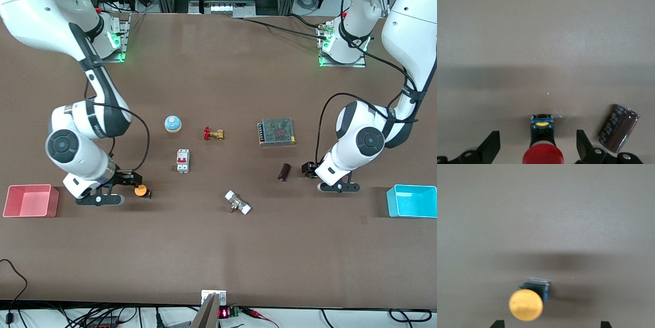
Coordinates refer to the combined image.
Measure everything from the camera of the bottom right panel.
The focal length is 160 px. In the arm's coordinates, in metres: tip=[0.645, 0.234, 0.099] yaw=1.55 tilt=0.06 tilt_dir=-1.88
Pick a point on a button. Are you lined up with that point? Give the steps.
Button: pixel (526, 304)
Spot straight below the gripper: (561, 296)
Error right in the picture: about -0.034 m
Error up in the picture: about 0.013 m (measured in the arm's xy plane; from this camera angle, the point appears below the landing spot)
Picture right, in the arm's axes = (cos(yaw), sin(yaw)) = (cos(1.55), sin(1.55)) = (0.021, 1.000)
Picture up, in the arm's axes = (-sin(yaw), cos(yaw)) = (-1.000, 0.021)
Move = error right * picture right + error up * picture up = -0.034 * (0.021, 1.000) + 0.013 * (-1.000, 0.021) = (-0.014, -0.034) m
New position = tip + move = (0.645, 0.234) + (-0.014, -0.034) = (0.631, 0.200) m
Distance to move = sqrt((-0.014)^2 + (-0.034)^2) = 0.037 m
Lined up (within 0.02 m)? 0.037 >= 0.02, so no
